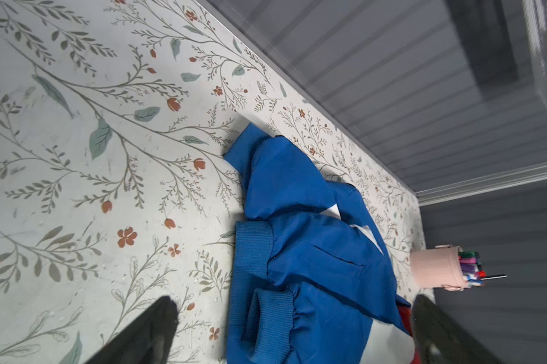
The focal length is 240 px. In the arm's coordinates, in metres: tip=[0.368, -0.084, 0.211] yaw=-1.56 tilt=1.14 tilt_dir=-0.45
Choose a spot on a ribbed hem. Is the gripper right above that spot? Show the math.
Ribbed hem: pixel (270, 313)
Going straight down, the gripper lands at: (141, 306)
Error right in the image ≈ 0.109 m
Error up in the image ≈ -0.006 m
Image right, in the arm's axes = (cos(yaw), sin(yaw)) = (cos(-1.56), sin(-1.56)) = (0.011, -1.000)
Image up, in the arm's axes = (-sin(yaw), cos(yaw)) = (1.000, 0.011)
Move = error right × image right + error up × image up = 0.109 × (0.011, -1.000) + (-0.006) × (1.000, 0.011) = (-0.005, -0.109) m
New position = tip + move = (0.368, -0.084) + (-0.005, -0.109) = (0.363, -0.193) m
Distance to move = √((-0.005)² + (-0.109)²) = 0.109 m
Lined up (within 0.02 m)? 0.109 ≥ 0.02, so no
